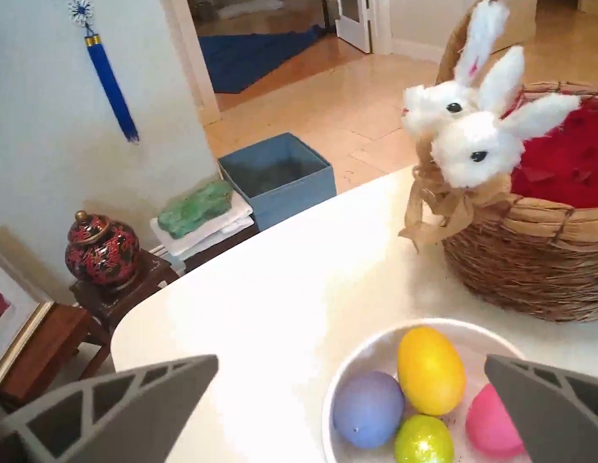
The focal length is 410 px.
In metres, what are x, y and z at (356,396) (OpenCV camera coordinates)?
(0.033, 0.097, 0.231)

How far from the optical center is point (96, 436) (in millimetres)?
69

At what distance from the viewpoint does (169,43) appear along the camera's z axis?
1.31 metres

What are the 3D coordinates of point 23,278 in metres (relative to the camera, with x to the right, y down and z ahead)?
(-0.770, 0.127, 1.108)

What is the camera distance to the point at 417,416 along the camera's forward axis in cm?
22.5

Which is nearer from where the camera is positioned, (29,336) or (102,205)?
(29,336)

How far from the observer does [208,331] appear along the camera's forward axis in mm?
373

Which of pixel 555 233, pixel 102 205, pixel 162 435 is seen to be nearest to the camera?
pixel 162 435

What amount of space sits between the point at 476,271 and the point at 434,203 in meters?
0.07

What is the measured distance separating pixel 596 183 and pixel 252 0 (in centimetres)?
536.4

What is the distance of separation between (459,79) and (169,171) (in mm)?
1341

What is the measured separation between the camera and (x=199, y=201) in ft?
4.54

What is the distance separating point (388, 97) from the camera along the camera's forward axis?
8.742 ft

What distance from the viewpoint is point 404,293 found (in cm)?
36.2

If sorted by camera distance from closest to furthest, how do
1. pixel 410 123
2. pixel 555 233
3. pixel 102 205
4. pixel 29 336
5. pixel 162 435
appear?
pixel 162 435 → pixel 555 233 → pixel 410 123 → pixel 29 336 → pixel 102 205

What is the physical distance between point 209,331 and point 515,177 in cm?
29.4

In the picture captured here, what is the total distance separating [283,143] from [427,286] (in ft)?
4.71

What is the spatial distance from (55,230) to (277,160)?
87.0 centimetres

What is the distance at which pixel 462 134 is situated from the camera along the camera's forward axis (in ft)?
0.80

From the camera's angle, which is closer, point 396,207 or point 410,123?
point 410,123

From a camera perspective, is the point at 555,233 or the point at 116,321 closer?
the point at 555,233

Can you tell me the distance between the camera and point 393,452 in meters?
0.22

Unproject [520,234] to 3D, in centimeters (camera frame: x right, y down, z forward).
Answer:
(14.4, 0.1, 24.9)
